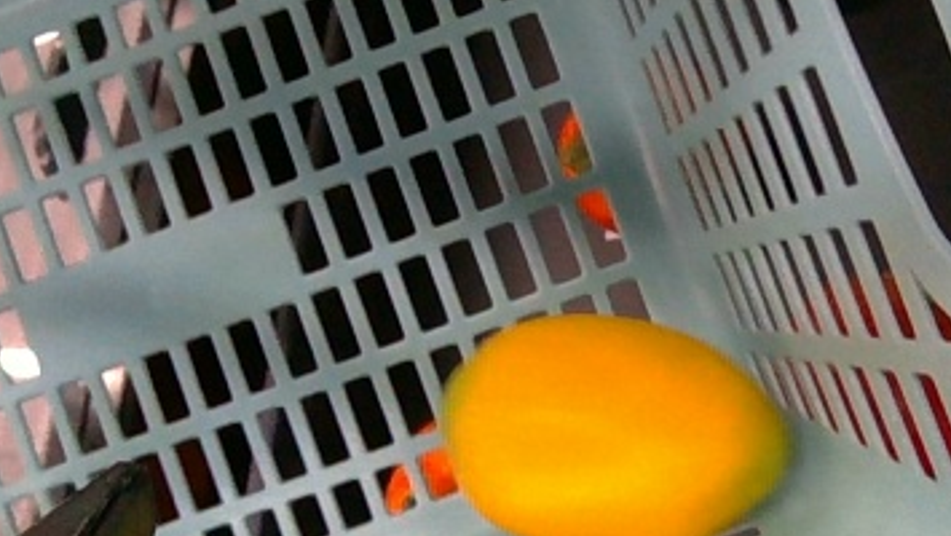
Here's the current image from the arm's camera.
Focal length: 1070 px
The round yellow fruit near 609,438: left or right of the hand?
right
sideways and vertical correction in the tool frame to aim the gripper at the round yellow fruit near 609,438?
0.6 inches right and 3.9 inches down
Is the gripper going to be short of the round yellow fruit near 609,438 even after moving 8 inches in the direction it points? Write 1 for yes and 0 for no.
0
